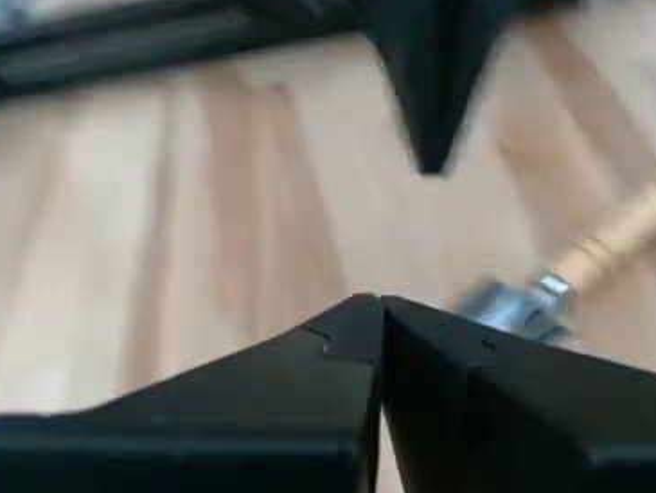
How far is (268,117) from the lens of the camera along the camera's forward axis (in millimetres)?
342

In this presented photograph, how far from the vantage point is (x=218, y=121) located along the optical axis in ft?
1.136

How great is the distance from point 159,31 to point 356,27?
5.16 inches

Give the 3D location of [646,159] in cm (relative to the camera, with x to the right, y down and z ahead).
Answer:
(15.5, -4.3, 28.2)

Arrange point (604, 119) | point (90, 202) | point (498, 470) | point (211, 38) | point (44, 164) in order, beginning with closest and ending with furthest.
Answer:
1. point (498, 470)
2. point (604, 119)
3. point (90, 202)
4. point (44, 164)
5. point (211, 38)

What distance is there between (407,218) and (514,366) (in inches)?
8.72

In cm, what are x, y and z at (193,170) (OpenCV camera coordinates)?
(-7.5, -4.3, 32.6)

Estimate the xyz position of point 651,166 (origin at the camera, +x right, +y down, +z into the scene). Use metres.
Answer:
(0.155, -0.039, 0.279)

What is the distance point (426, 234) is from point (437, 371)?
207 millimetres

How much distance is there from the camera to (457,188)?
0.290 meters

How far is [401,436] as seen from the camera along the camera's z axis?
0.089 meters

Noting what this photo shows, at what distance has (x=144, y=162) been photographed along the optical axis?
33.5cm

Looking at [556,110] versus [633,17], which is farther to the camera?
[633,17]

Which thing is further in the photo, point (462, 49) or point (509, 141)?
point (509, 141)

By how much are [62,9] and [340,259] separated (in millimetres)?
302

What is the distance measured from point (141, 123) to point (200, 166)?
0.061 meters

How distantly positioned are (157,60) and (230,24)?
5.5 cm

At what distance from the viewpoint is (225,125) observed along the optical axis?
1.125 feet

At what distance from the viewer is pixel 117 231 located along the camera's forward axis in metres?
0.307

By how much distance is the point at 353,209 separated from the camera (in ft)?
0.959

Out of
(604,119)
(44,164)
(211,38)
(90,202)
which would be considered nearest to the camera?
(604,119)

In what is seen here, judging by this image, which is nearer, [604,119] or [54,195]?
[604,119]

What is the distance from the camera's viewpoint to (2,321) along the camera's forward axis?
28.5cm
